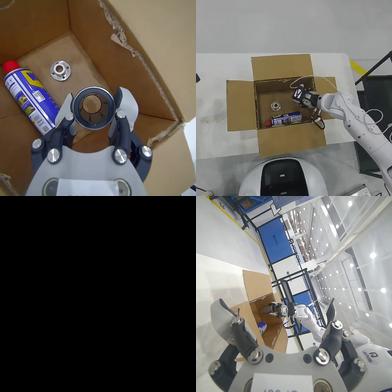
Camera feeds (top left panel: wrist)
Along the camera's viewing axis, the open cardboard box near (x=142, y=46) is 11.0 cm out.
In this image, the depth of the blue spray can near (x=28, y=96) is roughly 16.4 cm.
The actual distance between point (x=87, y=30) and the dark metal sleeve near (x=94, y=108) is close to 18.9 cm.
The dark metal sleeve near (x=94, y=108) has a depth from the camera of 25.3 cm.
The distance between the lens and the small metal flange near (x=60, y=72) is 24.0 cm.
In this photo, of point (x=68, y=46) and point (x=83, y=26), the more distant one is point (x=68, y=46).
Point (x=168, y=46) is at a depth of 11.1 cm.
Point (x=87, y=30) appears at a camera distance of 17.6 cm.
